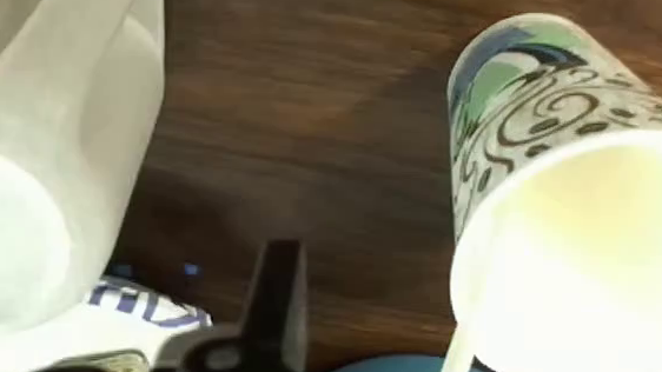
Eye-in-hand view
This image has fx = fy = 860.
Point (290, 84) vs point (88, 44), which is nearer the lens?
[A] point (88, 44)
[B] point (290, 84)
A
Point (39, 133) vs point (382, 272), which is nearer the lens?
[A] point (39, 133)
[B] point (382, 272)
A
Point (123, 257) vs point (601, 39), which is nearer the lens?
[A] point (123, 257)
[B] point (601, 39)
B
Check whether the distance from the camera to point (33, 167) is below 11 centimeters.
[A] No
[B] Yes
A
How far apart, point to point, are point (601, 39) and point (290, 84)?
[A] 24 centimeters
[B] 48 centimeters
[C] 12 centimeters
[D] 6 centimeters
C
